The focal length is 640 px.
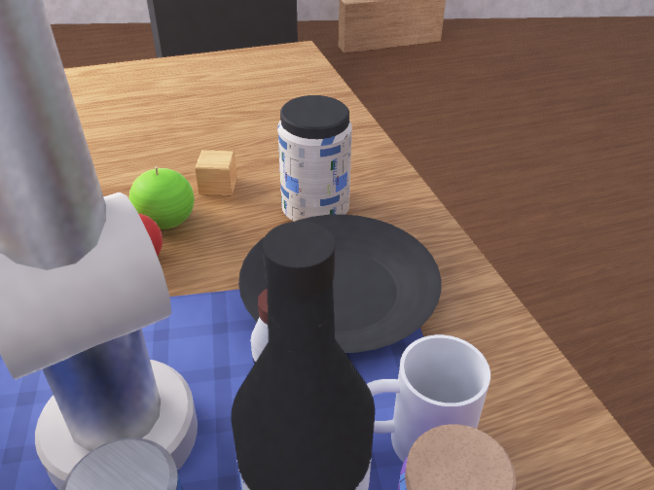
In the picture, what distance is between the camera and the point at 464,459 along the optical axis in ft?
1.317

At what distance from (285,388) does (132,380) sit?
8.00 inches

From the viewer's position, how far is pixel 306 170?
2.304ft

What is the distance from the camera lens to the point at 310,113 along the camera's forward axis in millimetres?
694

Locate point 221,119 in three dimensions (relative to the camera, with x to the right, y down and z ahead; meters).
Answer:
(-0.155, -0.186, 0.952)

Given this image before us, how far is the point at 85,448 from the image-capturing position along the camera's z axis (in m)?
0.493

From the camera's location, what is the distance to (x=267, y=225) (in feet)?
2.495

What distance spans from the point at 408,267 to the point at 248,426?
39.5 cm

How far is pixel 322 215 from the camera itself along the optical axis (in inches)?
28.96

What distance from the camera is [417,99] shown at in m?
2.865

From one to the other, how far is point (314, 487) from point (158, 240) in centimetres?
42.3

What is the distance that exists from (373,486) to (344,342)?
140 millimetres

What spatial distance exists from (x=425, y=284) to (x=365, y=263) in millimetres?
77

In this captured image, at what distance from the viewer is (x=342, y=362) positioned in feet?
1.018

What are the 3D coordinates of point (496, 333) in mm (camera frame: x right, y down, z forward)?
(169, 89, 630)

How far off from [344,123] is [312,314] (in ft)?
1.451

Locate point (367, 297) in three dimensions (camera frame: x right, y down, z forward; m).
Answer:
(0.042, 0.054, 0.662)

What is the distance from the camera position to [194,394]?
22.60 inches
